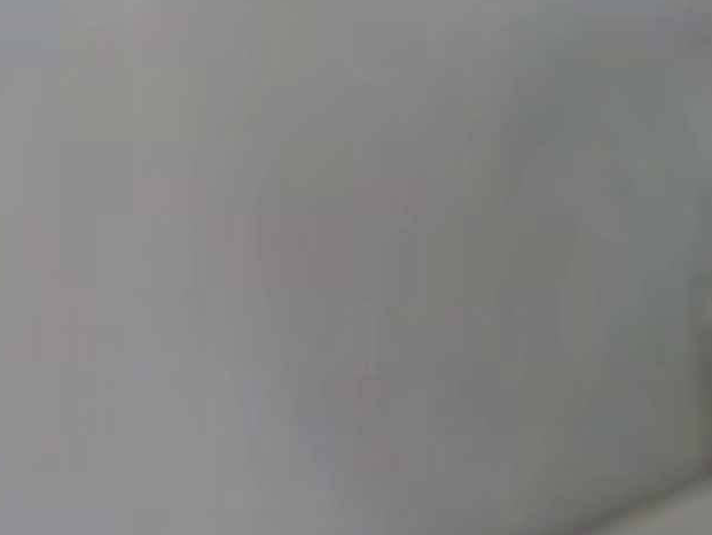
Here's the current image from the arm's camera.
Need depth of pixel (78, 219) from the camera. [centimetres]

30.9

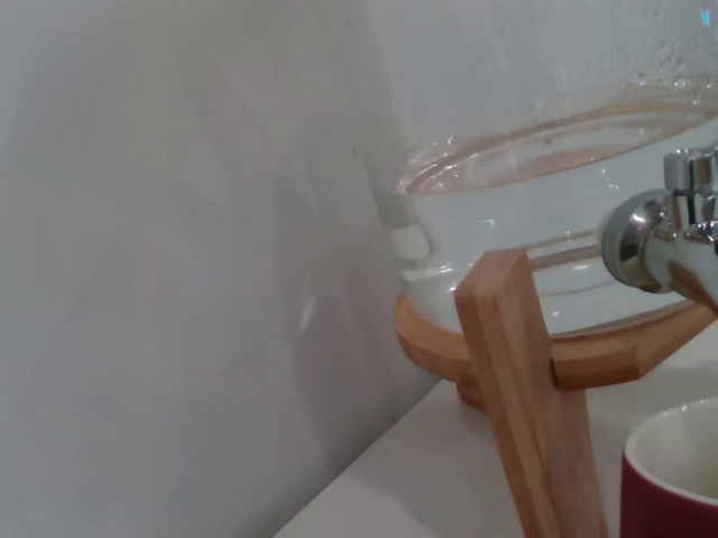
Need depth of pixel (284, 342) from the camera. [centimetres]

36.3

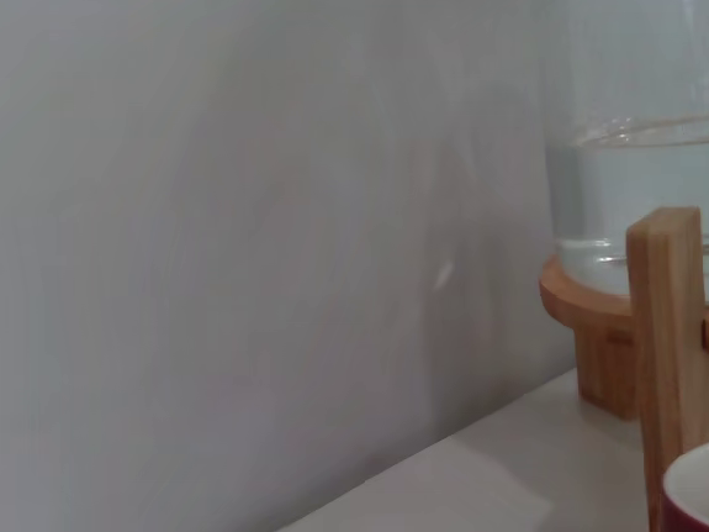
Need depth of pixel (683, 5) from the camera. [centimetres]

30.8

